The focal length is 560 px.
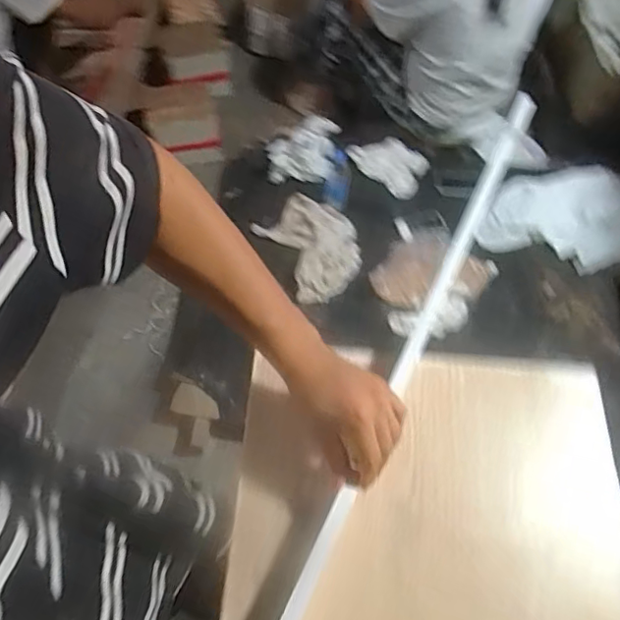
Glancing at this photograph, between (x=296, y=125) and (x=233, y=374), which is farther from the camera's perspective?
(x=296, y=125)

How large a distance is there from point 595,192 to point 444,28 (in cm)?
66.9

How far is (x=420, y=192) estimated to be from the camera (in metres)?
1.819

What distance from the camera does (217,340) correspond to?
1528mm

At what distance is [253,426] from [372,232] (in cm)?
123.7

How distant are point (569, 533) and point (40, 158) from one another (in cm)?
58.1

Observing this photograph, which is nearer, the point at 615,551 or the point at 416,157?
the point at 615,551

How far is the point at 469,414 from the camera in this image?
2.072ft

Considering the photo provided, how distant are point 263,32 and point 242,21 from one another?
5.28 inches

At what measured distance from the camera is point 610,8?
76.30 inches

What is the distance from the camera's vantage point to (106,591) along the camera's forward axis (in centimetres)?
40.3

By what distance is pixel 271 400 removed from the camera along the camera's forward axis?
59.7cm

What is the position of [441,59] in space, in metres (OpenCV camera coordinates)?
(0.354, -0.674, 1.527)

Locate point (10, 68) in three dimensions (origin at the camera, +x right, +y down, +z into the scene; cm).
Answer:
(-16.8, -13.5, 31.3)

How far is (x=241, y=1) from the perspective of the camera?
221.2 centimetres

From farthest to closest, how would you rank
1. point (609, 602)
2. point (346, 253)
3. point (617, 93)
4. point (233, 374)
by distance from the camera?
point (617, 93), point (346, 253), point (233, 374), point (609, 602)

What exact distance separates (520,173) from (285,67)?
945mm

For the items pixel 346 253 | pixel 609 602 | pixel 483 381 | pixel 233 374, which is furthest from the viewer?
pixel 346 253

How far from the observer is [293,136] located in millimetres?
1839

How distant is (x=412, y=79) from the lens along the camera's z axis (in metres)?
1.620

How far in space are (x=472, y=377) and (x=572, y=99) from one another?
165.2 cm

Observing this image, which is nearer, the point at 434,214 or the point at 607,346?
the point at 607,346

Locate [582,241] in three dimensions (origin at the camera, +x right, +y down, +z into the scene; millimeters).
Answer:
(795, -200, 1656)
